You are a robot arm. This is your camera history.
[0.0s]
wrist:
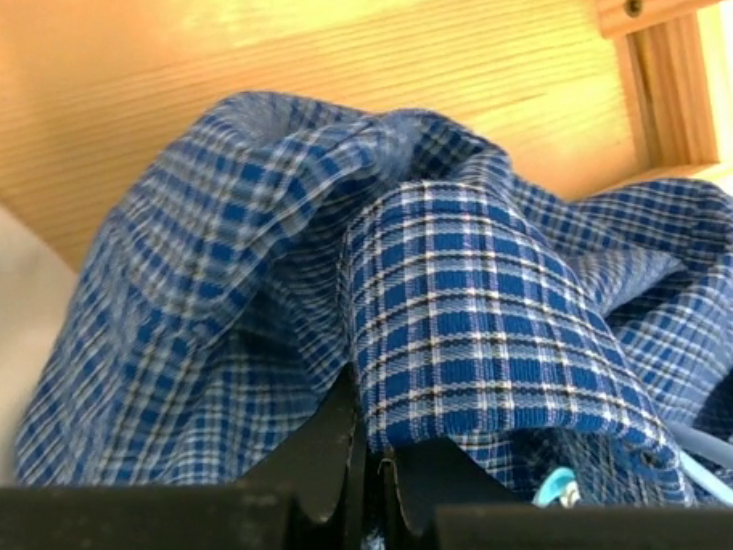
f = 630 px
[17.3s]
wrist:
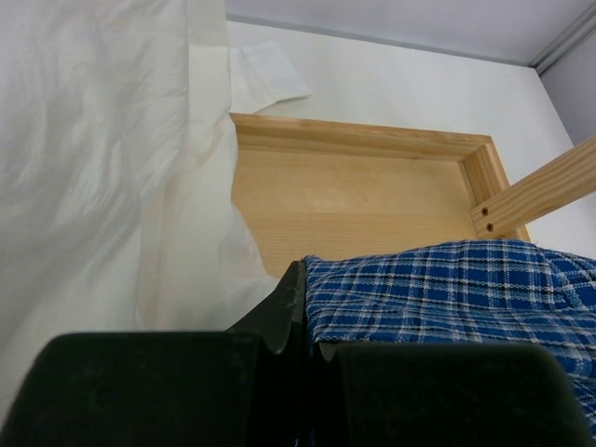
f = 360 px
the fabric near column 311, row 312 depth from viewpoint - 9 cm
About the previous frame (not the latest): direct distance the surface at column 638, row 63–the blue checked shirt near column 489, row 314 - 31 cm
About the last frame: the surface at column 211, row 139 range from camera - 34 cm
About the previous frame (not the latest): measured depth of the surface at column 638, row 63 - 36 cm
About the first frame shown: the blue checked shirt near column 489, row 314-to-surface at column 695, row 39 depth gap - 22 cm
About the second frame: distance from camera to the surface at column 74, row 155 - 11 cm
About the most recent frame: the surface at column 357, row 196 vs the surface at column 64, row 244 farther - the surface at column 357, row 196
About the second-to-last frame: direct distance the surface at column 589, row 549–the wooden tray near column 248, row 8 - 28 cm
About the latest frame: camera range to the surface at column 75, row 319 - 14 cm
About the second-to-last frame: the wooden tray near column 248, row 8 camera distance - 28 cm
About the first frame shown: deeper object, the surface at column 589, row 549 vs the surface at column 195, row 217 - the surface at column 195, row 217
